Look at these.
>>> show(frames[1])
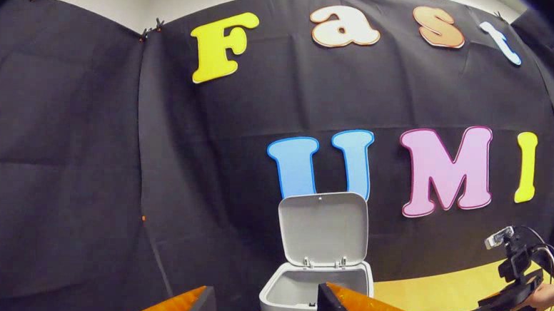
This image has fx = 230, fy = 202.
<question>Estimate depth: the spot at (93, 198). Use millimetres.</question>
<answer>Roughly 515 mm</answer>
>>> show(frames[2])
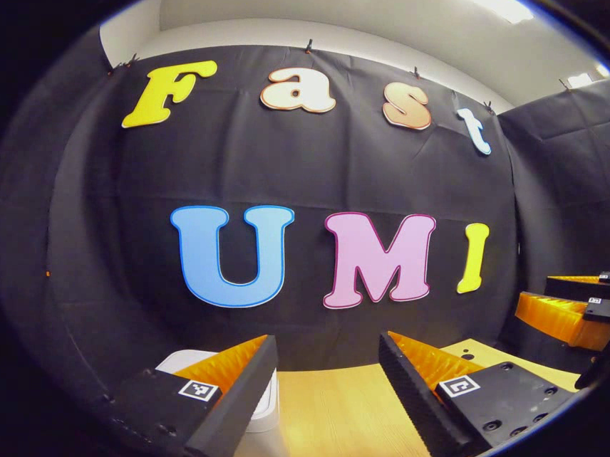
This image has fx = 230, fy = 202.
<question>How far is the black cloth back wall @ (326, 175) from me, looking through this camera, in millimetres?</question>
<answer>Roughly 613 mm</answer>
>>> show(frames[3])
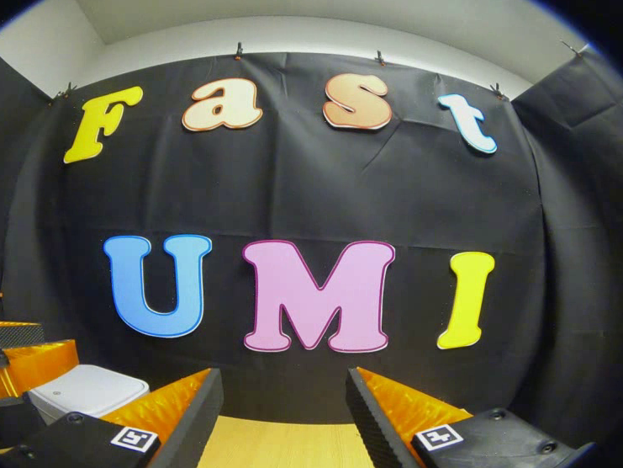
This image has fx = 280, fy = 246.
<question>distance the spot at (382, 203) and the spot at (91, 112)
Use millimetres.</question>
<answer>Roughly 1076 mm</answer>
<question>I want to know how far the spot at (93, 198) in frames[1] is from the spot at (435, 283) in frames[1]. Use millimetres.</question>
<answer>Roughly 1249 mm</answer>
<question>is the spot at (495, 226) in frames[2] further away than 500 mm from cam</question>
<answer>Yes</answer>
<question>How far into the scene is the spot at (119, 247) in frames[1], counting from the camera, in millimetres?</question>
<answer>Roughly 542 mm</answer>
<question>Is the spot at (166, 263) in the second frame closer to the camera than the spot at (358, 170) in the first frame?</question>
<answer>Yes</answer>
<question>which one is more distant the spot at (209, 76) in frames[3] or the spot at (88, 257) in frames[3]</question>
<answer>The spot at (209, 76) in frames[3]</answer>
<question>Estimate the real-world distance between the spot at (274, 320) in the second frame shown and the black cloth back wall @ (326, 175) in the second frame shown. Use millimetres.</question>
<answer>Roughly 501 mm</answer>
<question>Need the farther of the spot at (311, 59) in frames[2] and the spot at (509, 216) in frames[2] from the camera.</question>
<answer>The spot at (509, 216) in frames[2]</answer>
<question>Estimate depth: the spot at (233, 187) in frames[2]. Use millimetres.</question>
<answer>Roughly 584 mm</answer>
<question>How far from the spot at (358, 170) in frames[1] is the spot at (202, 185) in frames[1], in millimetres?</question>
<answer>Roughly 558 mm</answer>
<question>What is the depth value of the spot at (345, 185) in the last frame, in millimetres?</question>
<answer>Roughly 672 mm</answer>
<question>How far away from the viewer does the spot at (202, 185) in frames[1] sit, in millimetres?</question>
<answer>Roughly 820 mm</answer>
